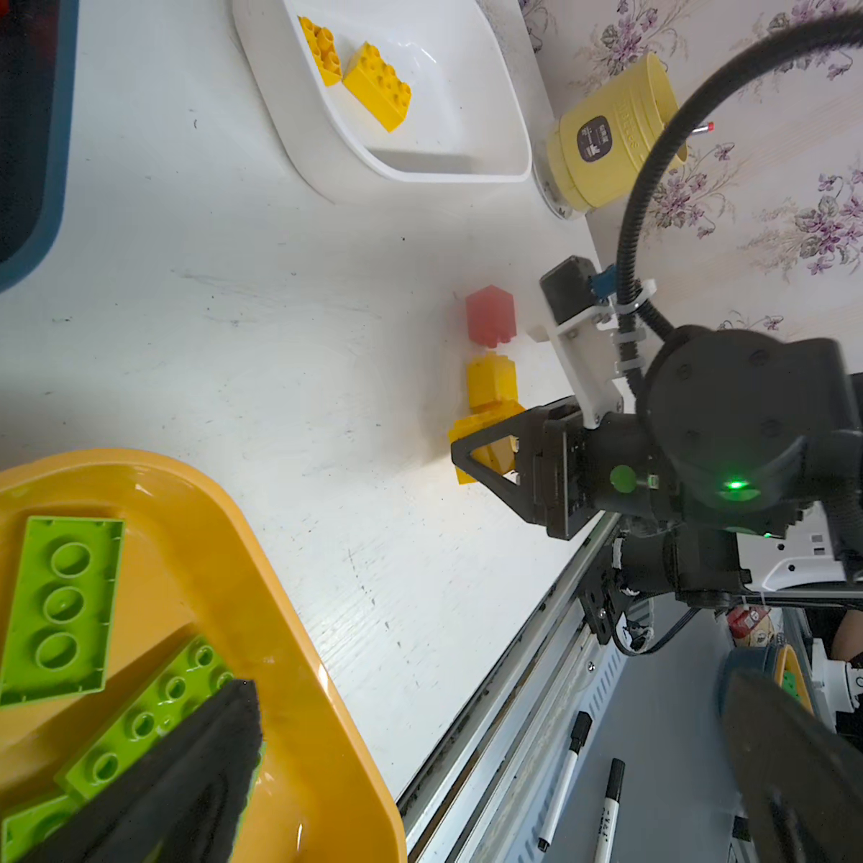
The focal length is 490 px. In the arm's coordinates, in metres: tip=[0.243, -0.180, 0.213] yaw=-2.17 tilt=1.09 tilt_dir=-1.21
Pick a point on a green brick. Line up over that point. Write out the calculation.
Green brick: pixel (55, 660)
Where the gripper would land: (167, 655)
Error right in the picture: about -0.038 m
Error up in the picture: about 0.001 m
Picture right, in the arm's axes = (cos(yaw), sin(yaw)) = (cos(-2.17), sin(-2.17)) = (-0.564, -0.826)
Picture up, in the arm's axes = (-sin(yaw), cos(yaw)) = (0.826, -0.564)
Move = error right * picture right + error up * picture up = -0.038 * (-0.564, -0.826) + 0.001 * (0.826, -0.564) = (0.022, 0.031) m
New position = tip + move = (0.243, -0.180) + (0.022, 0.031) = (0.265, -0.149) m
Distance to move = sqrt(0.022^2 + 0.031^2) = 0.038 m
Lined up before the move (within 0.02 m)? 0.038 >= 0.02, so no
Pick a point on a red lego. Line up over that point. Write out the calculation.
Red lego: pixel (490, 310)
Where the gripper would land: (167, 655)
Error right in the picture: about 0.197 m
Error up in the picture: about 0.252 m
Picture right, in the arm's axes = (cos(yaw), sin(yaw)) = (cos(-2.17), sin(-2.17)) = (-0.564, -0.826)
Picture up, in the arm's axes = (-sin(yaw), cos(yaw)) = (0.826, -0.564)
Move = error right * picture right + error up * picture up = 0.197 * (-0.564, -0.826) + 0.252 * (0.826, -0.564) = (0.097, -0.305) m
New position = tip + move = (0.243, -0.180) + (0.097, -0.305) = (0.340, -0.485) m
Distance to move = sqrt(0.097^2 + (-0.305)^2) = 0.320 m
Lined up before the move (within 0.02 m)? 0.320 >= 0.02, so no
